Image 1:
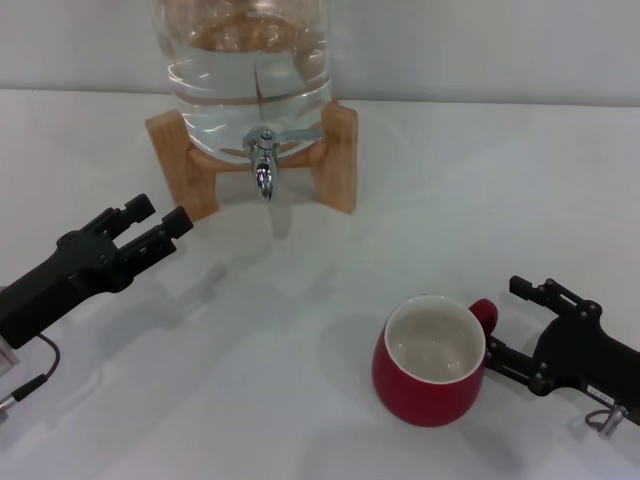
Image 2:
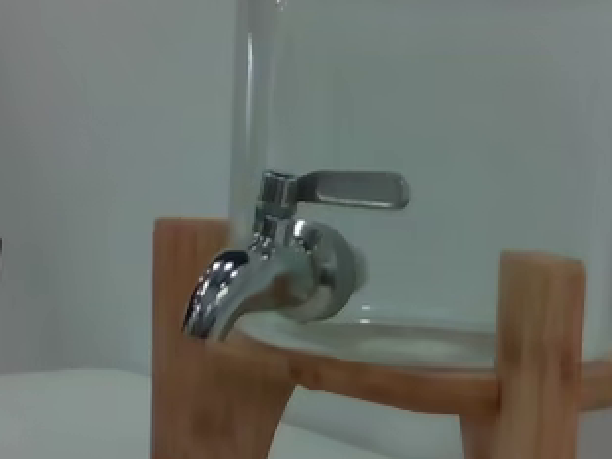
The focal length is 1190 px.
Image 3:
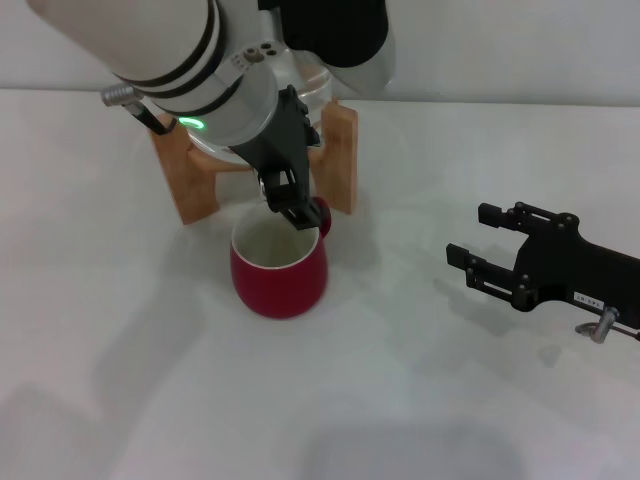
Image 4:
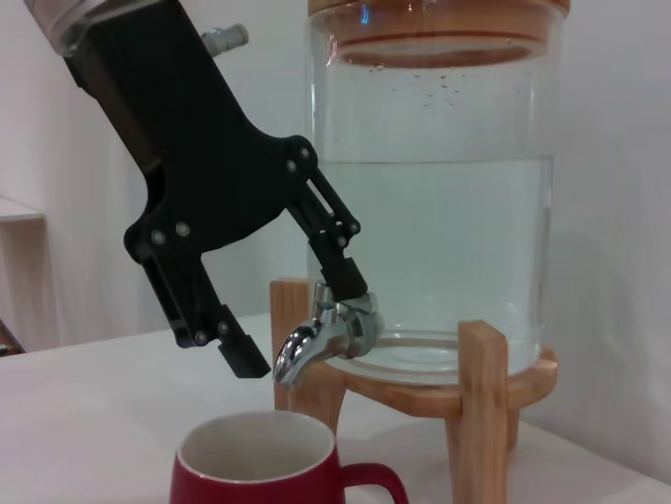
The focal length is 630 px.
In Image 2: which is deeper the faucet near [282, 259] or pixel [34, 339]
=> Pixel [34, 339].
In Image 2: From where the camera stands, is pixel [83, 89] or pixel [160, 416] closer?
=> Pixel [160, 416].
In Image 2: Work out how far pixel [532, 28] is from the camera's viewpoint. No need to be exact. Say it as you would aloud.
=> Forty centimetres.
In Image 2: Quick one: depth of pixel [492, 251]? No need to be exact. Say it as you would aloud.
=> Forty centimetres.
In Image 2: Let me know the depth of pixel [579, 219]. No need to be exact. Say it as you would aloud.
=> Forty-one centimetres.
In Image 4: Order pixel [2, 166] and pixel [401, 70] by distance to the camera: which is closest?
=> Pixel [401, 70].
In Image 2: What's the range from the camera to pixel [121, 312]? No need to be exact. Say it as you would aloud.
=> Ninety-three centimetres.
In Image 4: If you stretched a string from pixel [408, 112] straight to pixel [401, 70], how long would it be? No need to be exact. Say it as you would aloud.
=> Two centimetres.
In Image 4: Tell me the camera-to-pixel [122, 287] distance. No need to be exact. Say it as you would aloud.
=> One hundred thirty-eight centimetres.
